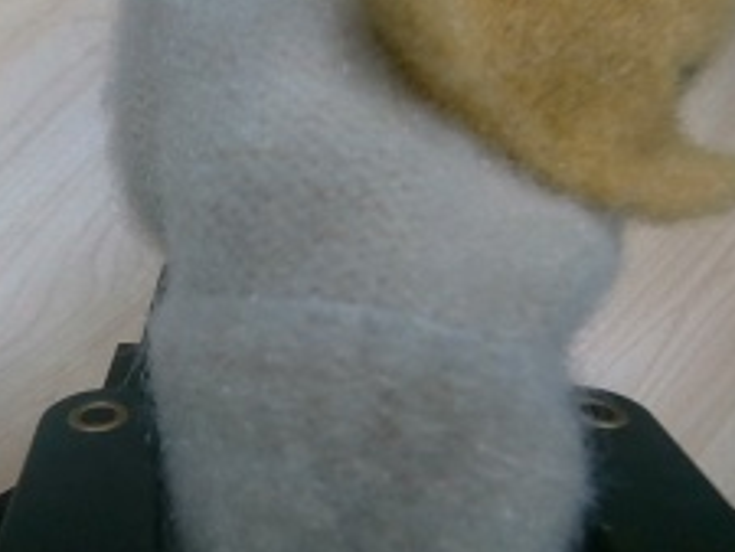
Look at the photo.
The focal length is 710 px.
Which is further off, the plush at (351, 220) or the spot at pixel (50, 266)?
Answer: the spot at pixel (50, 266)
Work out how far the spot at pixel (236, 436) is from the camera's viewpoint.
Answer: 6.5 cm
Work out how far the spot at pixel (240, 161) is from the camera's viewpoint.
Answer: 6.8 cm
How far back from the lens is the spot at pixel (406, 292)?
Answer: 6.7 cm
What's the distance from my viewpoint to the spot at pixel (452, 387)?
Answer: 6.6 cm
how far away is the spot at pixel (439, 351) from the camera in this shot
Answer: 6.6 cm
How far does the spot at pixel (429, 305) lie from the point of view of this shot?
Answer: 6.7 cm
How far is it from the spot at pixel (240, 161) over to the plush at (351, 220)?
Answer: 1.2 cm
